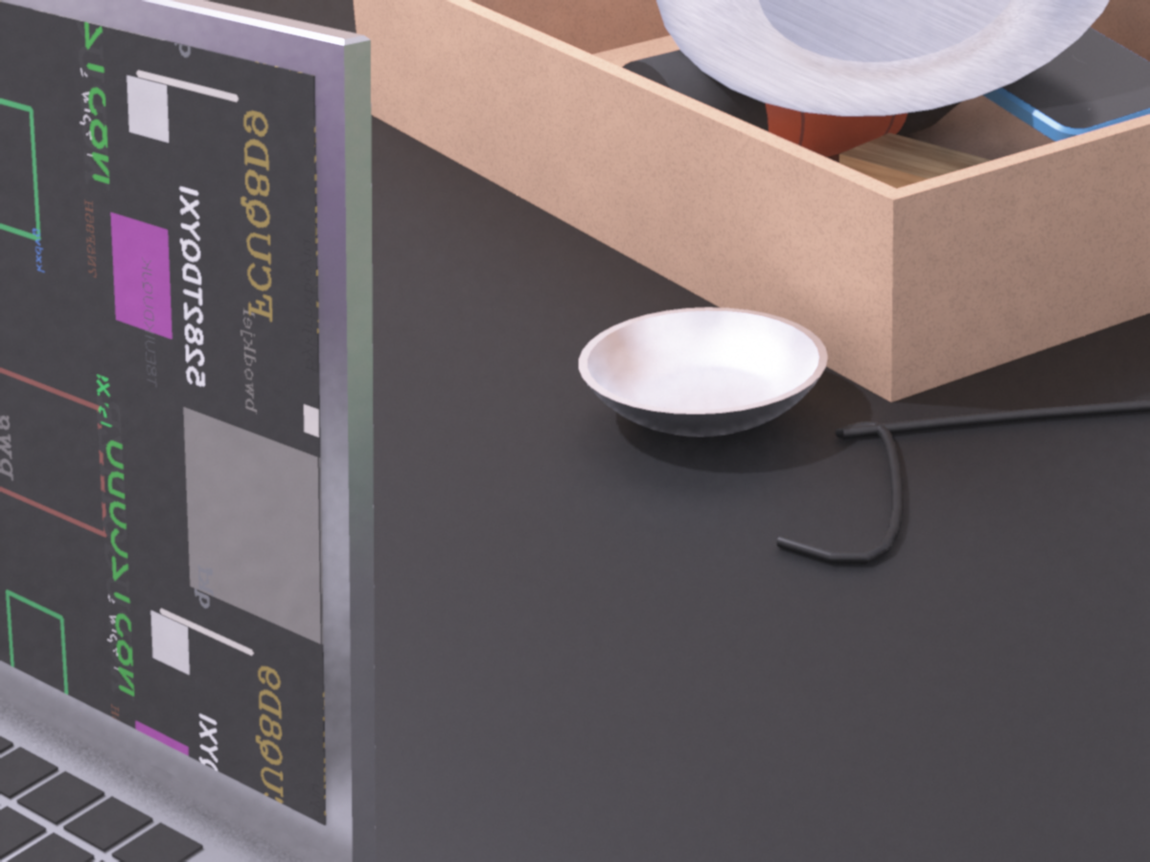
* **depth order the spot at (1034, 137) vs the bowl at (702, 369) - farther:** the spot at (1034, 137)
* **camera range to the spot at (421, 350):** 87 cm
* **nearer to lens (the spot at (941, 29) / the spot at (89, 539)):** the spot at (89, 539)
